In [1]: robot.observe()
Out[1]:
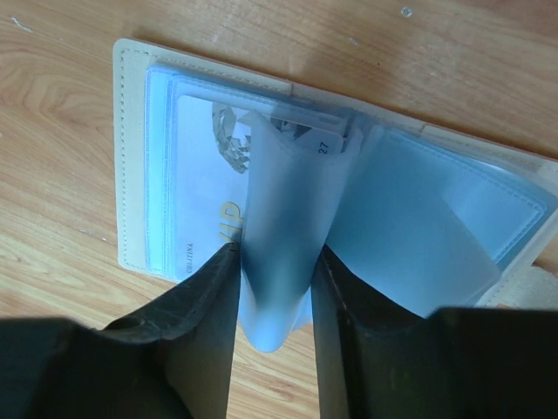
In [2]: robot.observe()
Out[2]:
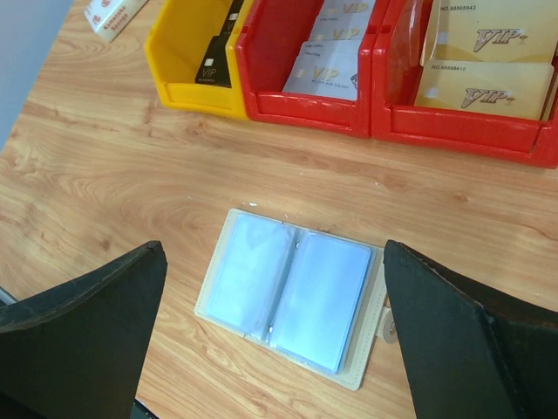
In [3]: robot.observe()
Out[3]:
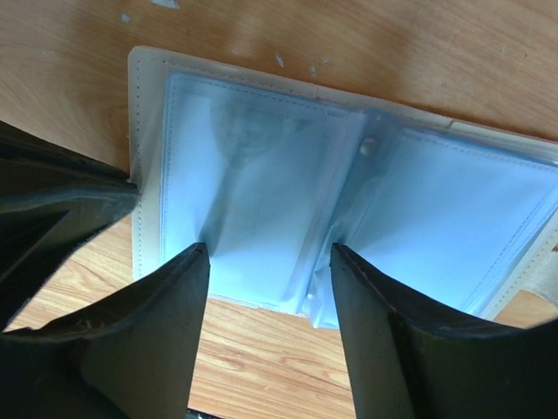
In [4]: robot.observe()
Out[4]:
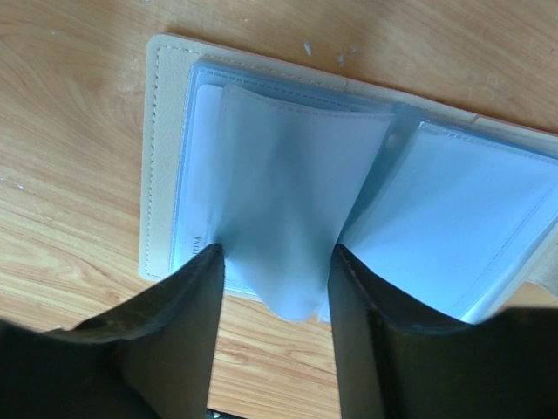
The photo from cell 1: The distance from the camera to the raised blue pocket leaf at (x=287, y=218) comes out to 0.119 meters.
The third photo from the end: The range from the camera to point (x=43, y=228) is 0.496 meters.
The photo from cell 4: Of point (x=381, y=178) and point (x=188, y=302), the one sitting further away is point (x=381, y=178).
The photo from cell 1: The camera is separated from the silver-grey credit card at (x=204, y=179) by 0.142 meters.
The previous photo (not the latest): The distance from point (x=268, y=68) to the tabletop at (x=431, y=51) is 0.049 meters.
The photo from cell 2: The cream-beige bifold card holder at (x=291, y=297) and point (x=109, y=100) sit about 0.389 meters from each other.
